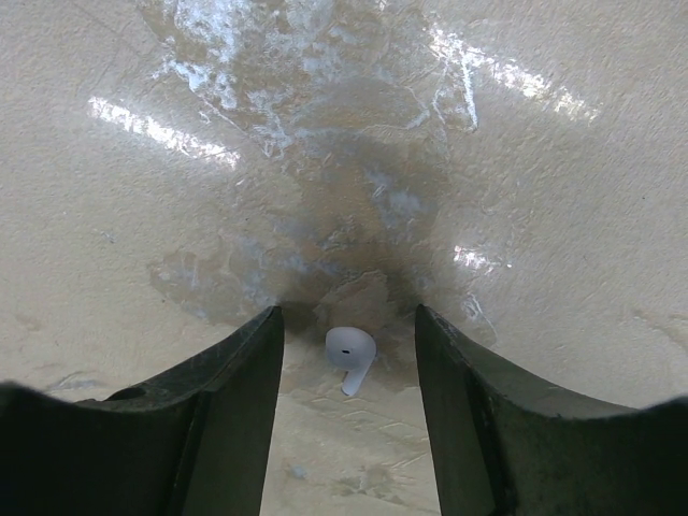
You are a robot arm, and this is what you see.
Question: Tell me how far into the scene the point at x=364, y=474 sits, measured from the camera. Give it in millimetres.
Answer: 189 mm or so.

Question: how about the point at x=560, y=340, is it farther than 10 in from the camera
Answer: no

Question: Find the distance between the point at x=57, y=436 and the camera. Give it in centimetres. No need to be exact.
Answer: That's 4 cm.

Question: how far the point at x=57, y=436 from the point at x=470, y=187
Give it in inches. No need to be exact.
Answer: 5 in

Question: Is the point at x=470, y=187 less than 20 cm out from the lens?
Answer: yes

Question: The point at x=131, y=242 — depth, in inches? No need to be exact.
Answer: 6 in from the camera.

